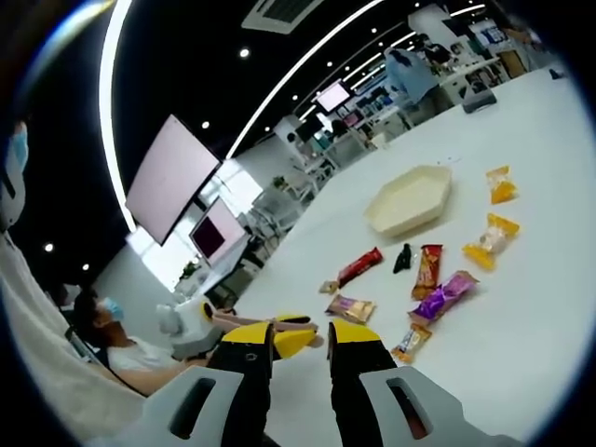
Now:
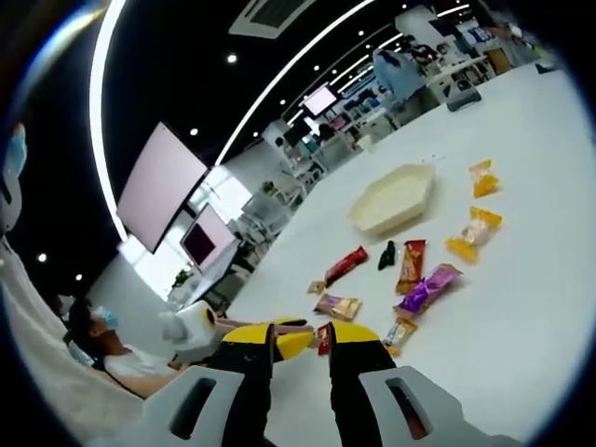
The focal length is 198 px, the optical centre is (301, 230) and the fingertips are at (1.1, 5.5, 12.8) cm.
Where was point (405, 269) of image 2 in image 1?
[422, 274]
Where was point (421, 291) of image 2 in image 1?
[438, 298]
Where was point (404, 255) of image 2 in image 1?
[421, 259]
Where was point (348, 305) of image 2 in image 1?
[362, 308]
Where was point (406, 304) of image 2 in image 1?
[422, 311]
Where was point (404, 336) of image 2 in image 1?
[419, 343]
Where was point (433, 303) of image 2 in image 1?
[449, 310]
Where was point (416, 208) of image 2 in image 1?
[433, 211]
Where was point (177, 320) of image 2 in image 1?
[173, 314]
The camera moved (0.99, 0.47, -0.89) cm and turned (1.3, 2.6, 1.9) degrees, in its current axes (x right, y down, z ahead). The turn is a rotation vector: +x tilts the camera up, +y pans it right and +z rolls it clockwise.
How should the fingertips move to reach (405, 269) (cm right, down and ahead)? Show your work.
Same point in image 1: (422, 274)
Lens distortion: too large to triangulate
Depth: about 22.5 cm
Right of the camera: about 13.3 cm
Down from the camera: about 5.0 cm
Offset = (right, down, depth) - fingertips = (13.3, 5.0, 22.5) - (1.1, 5.5, 12.8) = (12.2, -0.5, 9.7) cm
Is that point where the fingertips would close? no
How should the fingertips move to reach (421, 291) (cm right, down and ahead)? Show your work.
Same point in image 1: (438, 298)
Lens distortion: too large to triangulate
Depth: about 17.5 cm
Right of the camera: about 12.7 cm
Down from the camera: about 6.5 cm
Offset = (right, down, depth) - fingertips = (12.7, 6.5, 17.5) - (1.1, 5.5, 12.8) = (11.6, 1.0, 4.7) cm
Is that point where the fingertips would close? no
